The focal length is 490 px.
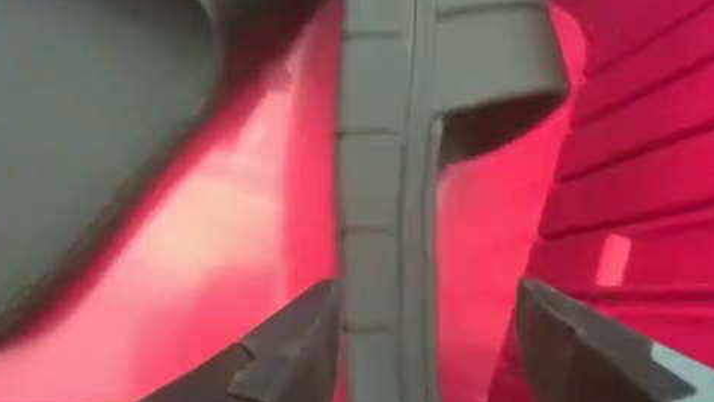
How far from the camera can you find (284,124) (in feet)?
0.761

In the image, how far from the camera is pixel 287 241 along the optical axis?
0.723 feet

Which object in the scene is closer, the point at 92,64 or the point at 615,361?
the point at 615,361

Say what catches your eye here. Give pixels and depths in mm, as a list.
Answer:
- black slide (394, 176): 135 mm

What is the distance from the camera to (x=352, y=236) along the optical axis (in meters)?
0.135

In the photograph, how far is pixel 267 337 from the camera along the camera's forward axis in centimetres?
7.4

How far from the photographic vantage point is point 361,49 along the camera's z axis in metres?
0.137

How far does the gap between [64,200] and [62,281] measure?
31mm

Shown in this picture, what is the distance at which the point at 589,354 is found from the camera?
7.4 centimetres

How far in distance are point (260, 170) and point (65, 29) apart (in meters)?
0.087

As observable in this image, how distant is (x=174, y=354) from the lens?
0.659 ft

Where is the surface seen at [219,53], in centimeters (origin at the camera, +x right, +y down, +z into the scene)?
(-5.1, -5.5, 19.0)

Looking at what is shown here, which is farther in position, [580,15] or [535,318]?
[580,15]

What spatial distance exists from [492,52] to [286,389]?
0.111 metres

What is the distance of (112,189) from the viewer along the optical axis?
18.0cm

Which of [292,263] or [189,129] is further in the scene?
[292,263]

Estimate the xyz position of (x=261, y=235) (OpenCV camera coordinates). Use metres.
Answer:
(-0.041, 0.015, 0.219)

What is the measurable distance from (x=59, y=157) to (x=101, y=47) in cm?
4.4
